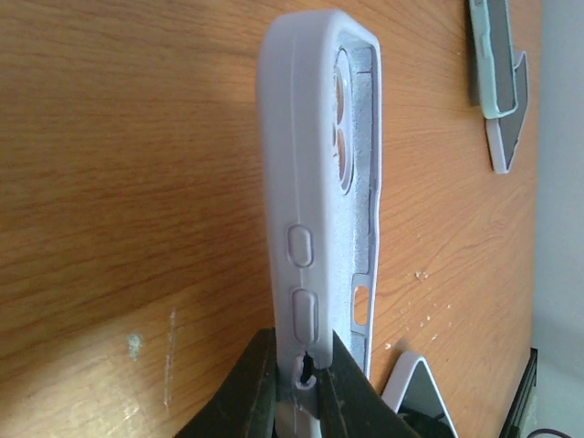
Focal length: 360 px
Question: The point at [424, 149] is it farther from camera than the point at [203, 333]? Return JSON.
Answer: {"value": true}

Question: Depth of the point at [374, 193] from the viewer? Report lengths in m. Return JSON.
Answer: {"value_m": 0.120}

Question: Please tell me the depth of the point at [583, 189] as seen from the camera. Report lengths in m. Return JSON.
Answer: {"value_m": 0.597}

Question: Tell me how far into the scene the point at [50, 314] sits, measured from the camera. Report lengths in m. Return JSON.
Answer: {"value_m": 0.085}

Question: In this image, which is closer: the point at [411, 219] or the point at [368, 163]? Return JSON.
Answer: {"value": "point at [368, 163]"}

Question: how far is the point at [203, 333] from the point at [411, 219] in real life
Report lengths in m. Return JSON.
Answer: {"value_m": 0.164}

